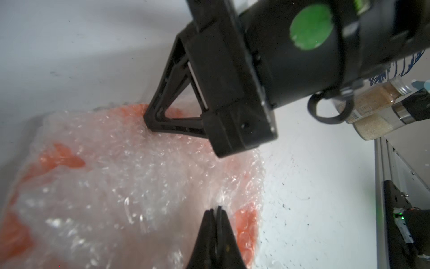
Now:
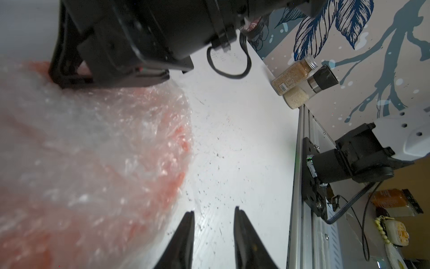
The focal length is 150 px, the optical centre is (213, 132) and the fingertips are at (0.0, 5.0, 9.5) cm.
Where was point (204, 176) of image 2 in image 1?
[270, 234]
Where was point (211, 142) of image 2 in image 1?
[276, 189]
